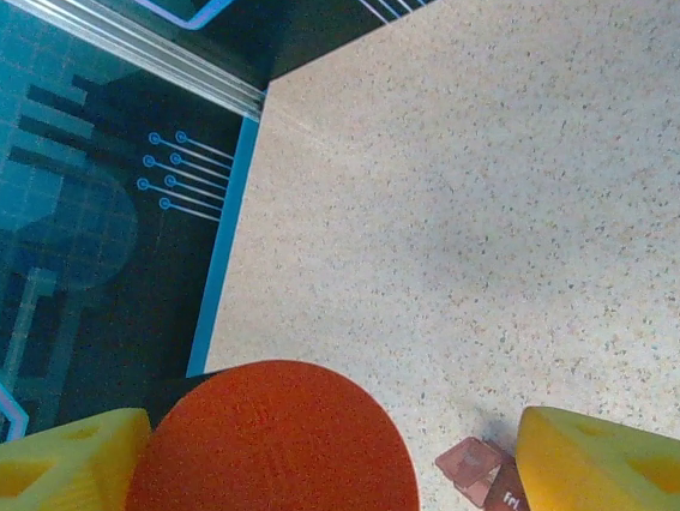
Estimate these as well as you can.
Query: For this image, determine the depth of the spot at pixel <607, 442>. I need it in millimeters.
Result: 75
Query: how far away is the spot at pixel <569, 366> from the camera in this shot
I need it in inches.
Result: 12.5
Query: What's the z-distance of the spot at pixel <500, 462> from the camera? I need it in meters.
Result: 0.313
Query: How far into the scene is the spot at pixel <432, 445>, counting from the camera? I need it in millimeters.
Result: 378
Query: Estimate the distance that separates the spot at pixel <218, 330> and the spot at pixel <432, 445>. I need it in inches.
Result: 15.5
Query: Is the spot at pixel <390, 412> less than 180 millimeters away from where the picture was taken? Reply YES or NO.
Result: NO
